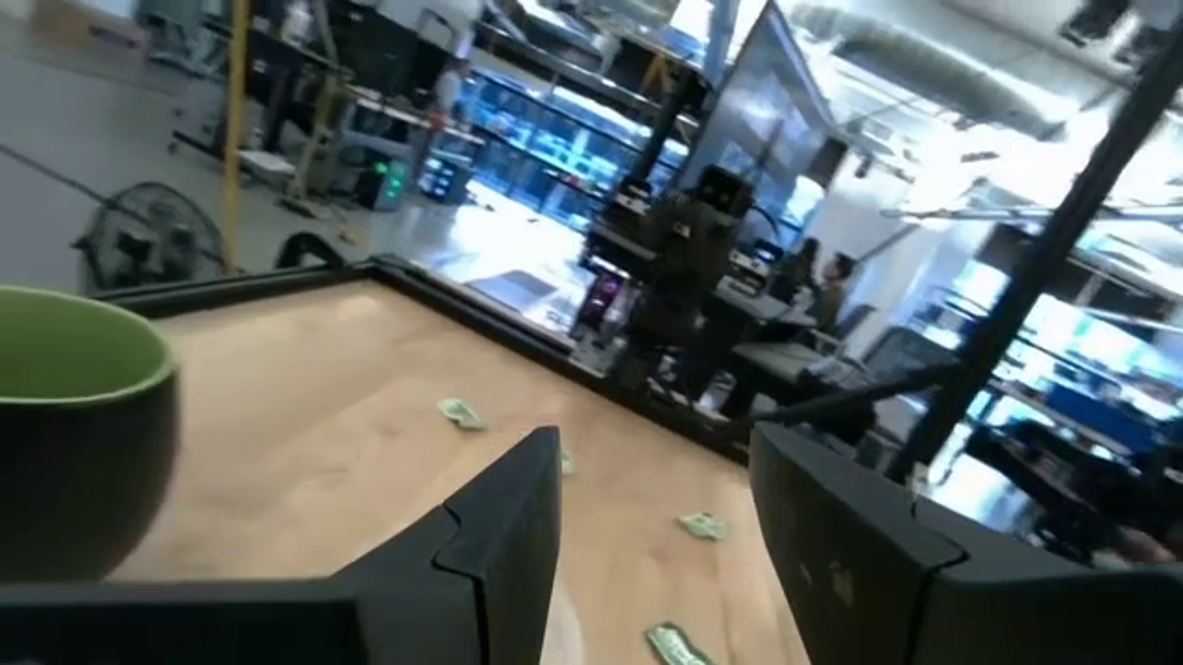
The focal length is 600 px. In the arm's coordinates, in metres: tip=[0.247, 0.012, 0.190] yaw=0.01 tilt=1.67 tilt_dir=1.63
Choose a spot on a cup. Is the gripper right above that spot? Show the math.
Cup: pixel (87, 362)
Where the gripper would land: below the image
Offset right in the image ≈ -0.191 m
Offset up in the image ≈ 0.136 m
Image right, in the arm's axes = (cos(yaw), sin(yaw)) = (cos(0.01), sin(0.01)) = (1.000, 0.010)
Image up, in the arm's axes = (-sin(yaw), cos(yaw)) = (-0.010, 1.000)
Move = offset right · image right + offset up · image up = -0.191 · (1.000, 0.010) + 0.136 · (-0.010, 1.000) = (-0.192, 0.134) m
Target = tip + move = (0.247, 0.012) + (-0.192, 0.134) = (0.055, 0.146) m
Length of the move = √((-0.192)² + 0.134²) = 0.234 m
Lined up (within 0.02 m)? 0.234 ≥ 0.02, so no
